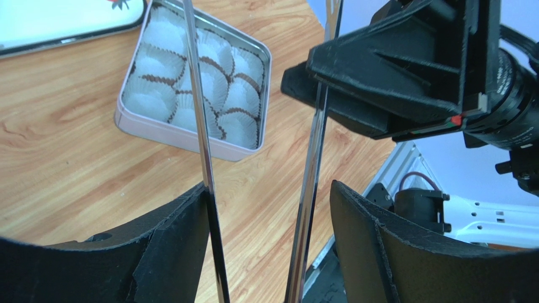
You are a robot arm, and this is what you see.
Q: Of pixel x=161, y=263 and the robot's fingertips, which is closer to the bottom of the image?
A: Pixel x=161, y=263.
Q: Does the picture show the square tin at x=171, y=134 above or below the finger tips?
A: Above.
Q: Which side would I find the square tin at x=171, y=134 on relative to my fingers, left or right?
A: Left.
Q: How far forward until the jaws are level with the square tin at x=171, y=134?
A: 14.8 cm.
